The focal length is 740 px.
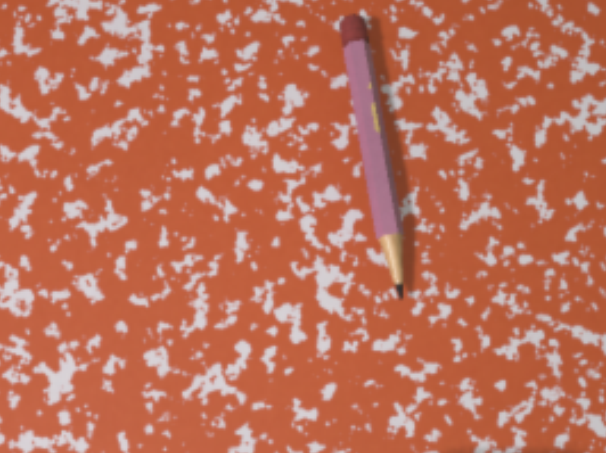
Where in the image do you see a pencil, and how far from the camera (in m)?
(374,144), 0.222 m

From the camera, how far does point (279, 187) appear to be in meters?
0.229

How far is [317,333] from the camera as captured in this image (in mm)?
217

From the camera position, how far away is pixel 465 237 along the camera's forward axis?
220 mm

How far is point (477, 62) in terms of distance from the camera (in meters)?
0.234

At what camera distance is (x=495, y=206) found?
22.2 centimetres

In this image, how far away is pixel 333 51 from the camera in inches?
9.38

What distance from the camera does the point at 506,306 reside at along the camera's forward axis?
214 millimetres
